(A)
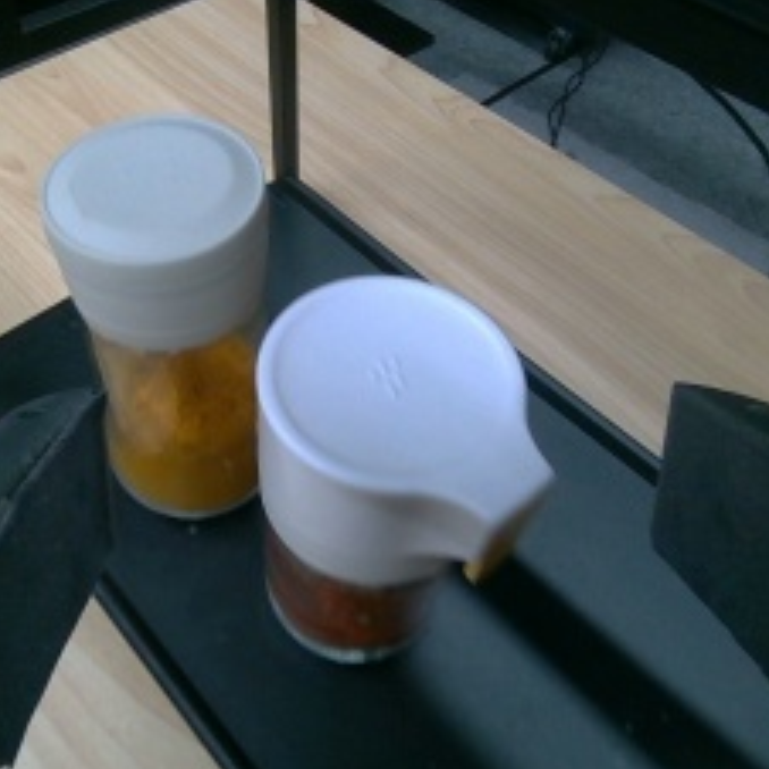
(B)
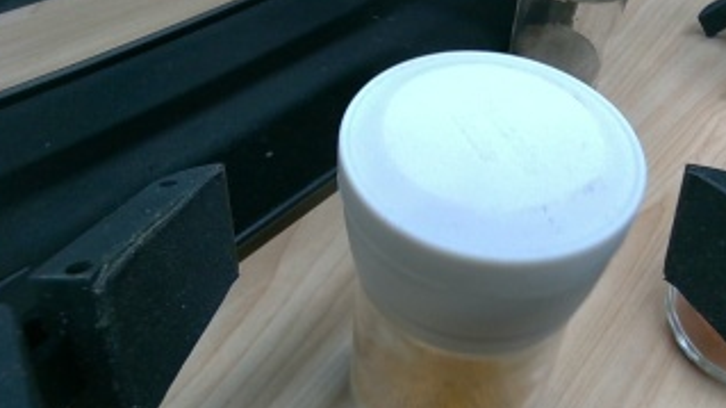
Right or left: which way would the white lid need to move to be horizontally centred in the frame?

Left

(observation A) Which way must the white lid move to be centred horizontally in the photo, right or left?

Right

